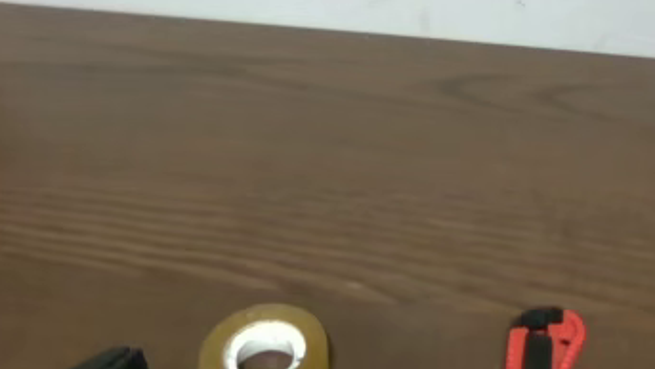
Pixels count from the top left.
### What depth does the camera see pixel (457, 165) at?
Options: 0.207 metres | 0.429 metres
0.429 metres

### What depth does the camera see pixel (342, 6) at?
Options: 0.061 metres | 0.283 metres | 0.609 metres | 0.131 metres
0.609 metres

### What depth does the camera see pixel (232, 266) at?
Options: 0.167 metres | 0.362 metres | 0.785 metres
0.362 metres

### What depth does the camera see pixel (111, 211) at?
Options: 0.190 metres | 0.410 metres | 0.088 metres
0.410 metres

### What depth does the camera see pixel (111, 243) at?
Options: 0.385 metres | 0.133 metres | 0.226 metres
0.385 metres

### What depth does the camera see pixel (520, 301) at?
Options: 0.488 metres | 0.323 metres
0.323 metres

